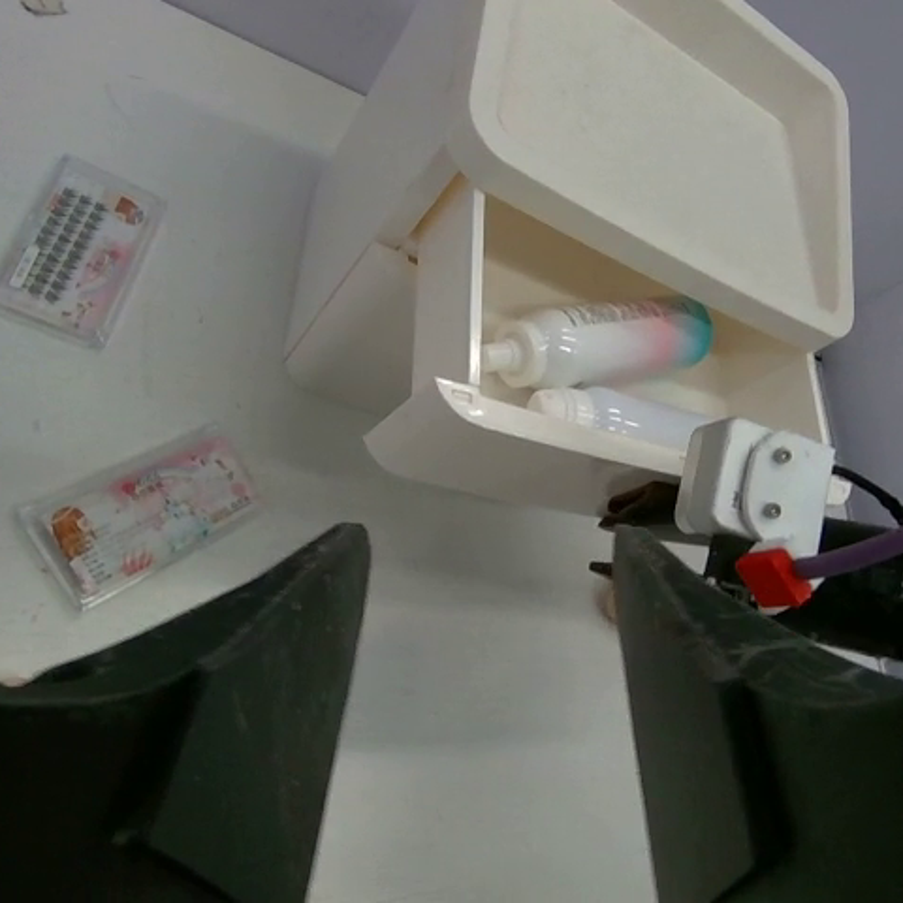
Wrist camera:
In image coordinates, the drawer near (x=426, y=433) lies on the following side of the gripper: left.
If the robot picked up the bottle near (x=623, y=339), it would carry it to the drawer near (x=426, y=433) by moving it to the left in the frame.
